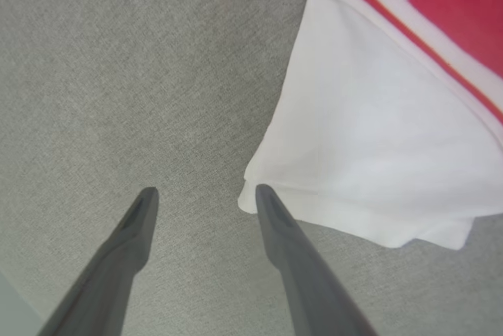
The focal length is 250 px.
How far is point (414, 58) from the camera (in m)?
0.119
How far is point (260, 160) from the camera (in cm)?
15.2
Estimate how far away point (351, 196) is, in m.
0.147
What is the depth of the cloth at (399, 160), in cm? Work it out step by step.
Physical size ~ 11.9 cm
Edge pixels: (379, 243), (433, 26)
Apparent size = sqrt((433 - 379)**2 + (243 - 26)**2) = 224 px
Depth = focal length * physical size / apparent size = 250 * 11.9 / 224 = 13.3 cm
